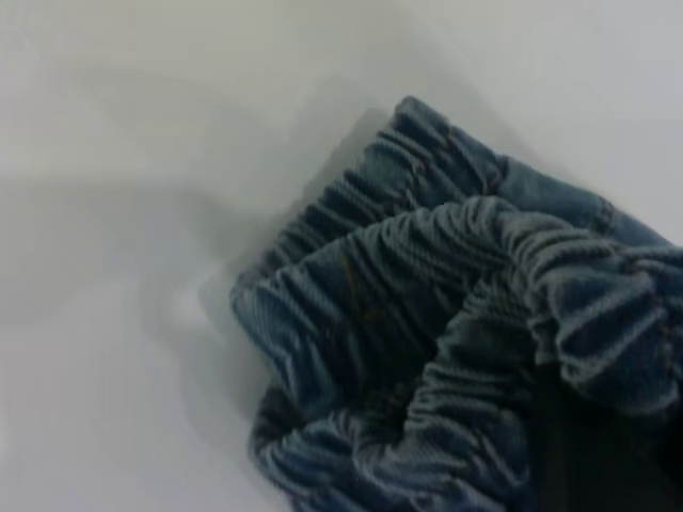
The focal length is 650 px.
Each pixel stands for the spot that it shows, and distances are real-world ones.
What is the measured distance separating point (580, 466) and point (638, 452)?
1.1 centimetres

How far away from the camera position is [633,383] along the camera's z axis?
106 millimetres

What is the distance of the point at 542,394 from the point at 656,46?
0.697 ft

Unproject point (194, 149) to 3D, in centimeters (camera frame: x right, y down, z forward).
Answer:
(-4.0, -3.0, 17.1)

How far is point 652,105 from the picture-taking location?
266 millimetres

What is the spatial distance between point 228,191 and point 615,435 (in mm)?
113

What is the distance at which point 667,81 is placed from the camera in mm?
273

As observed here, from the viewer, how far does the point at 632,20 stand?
0.882 feet

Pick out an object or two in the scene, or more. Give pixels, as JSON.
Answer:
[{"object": "waistband", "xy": [427, 277]}]

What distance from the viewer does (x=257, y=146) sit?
0.588 feet

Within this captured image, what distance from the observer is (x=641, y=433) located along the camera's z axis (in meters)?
0.102

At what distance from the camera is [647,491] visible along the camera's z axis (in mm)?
86

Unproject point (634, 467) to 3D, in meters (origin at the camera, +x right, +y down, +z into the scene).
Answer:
(0.040, 0.029, 0.092)

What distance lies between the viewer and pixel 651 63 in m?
0.270
